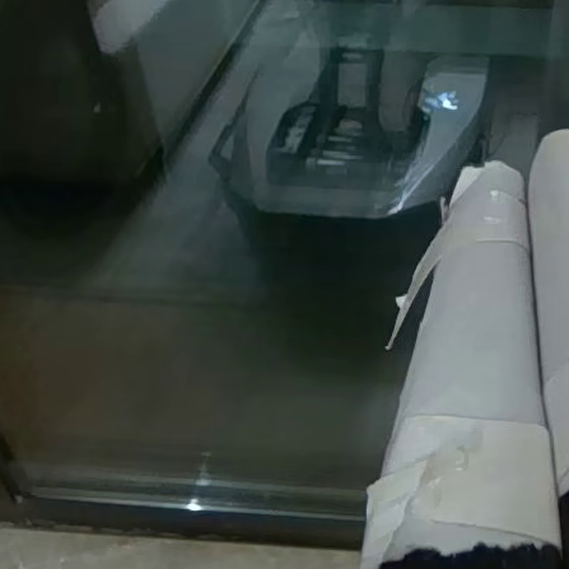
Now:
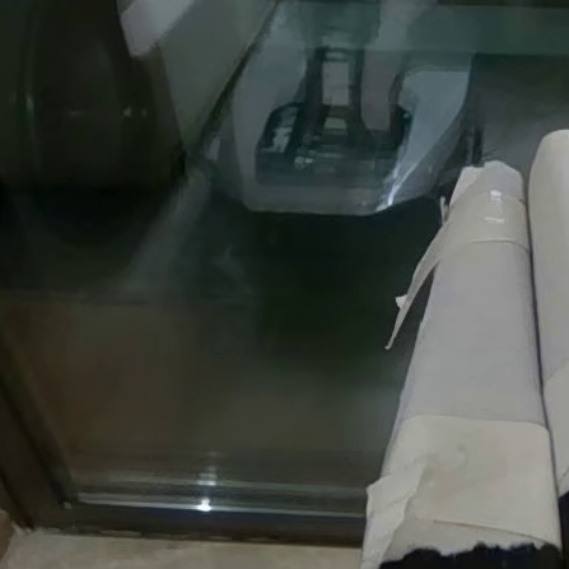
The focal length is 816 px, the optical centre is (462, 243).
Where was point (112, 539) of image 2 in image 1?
[63, 533]
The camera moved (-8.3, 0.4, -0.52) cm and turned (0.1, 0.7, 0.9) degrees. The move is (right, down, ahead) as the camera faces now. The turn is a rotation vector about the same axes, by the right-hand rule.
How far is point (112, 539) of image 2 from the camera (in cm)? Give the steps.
In image 1: (63, 533)
Lens distortion: small
Corrected for the turn = (63, 533) rotated by (-0.1, -0.7, -0.9) degrees = (55, 543)
Shift in x = 55 - 112 = -57 px
Pixels from centre = 55 - 462 = -407 px
Depth = (focal length * move right - pixels from centre * move ahead) / shift = (816 * (-8.3) - (-407) * (-0.52)) / (-57) = (-6772.8 - 211.64) / (-57) = -6984.44 / (-57) = 122.5 cm
